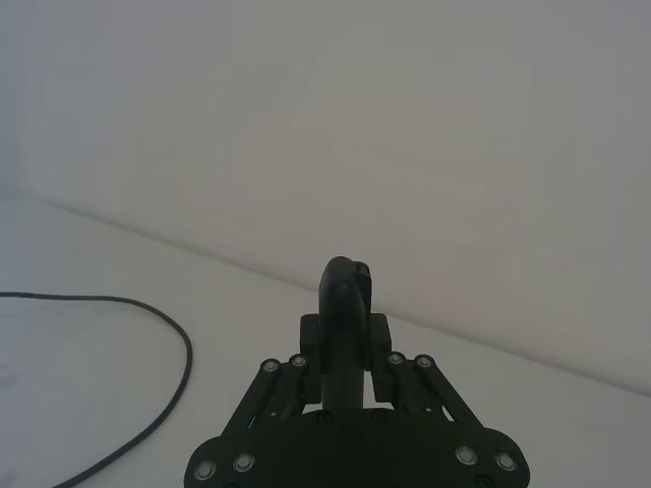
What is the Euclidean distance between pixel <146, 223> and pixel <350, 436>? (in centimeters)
Looks like 55.6 centimeters.

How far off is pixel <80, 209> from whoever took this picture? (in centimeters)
The depth is 62.4 centimeters.

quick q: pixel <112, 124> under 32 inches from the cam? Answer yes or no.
Yes.

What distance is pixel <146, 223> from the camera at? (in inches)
It's 23.1 inches away.

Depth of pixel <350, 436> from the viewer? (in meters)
0.106 meters, roughly.

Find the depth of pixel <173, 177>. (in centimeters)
52.5 centimeters, roughly.

